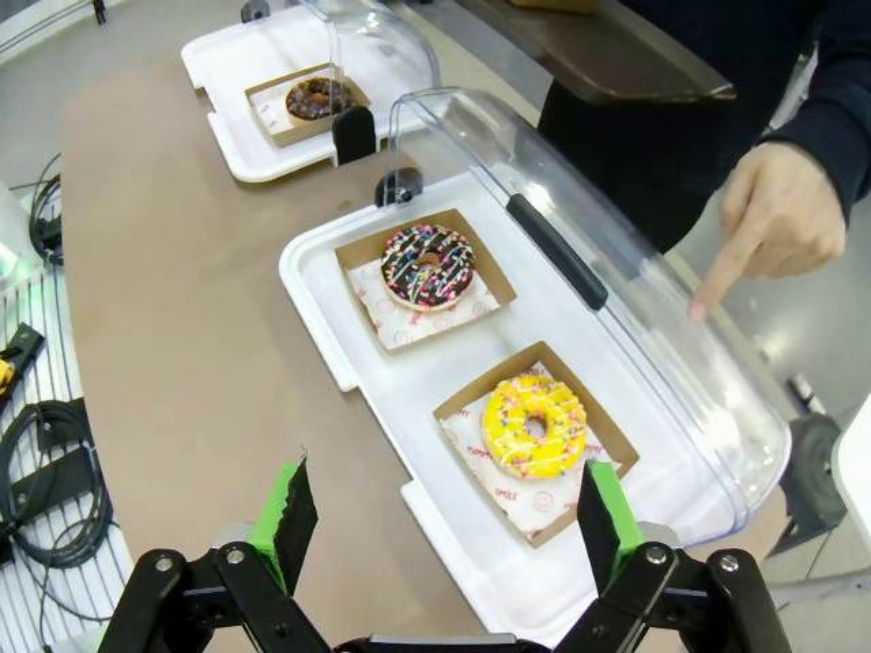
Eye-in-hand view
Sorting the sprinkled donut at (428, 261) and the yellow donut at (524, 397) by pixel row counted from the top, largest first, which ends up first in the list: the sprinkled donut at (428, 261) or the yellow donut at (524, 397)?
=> the yellow donut
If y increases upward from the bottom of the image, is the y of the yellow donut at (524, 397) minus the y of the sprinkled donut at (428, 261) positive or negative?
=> negative
